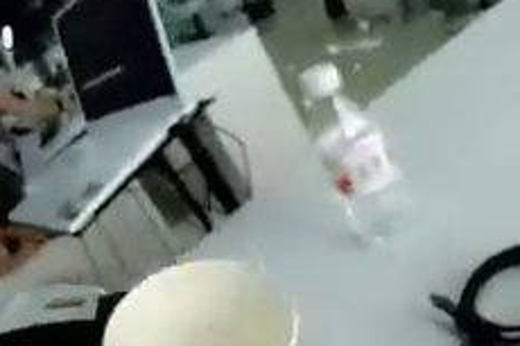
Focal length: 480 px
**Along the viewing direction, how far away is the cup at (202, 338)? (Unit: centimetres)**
18.0 centimetres

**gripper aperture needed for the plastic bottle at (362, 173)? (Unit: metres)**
0.054 metres

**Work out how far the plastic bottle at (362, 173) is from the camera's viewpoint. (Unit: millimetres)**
409 millimetres

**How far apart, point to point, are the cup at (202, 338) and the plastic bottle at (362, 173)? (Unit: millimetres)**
253 millimetres

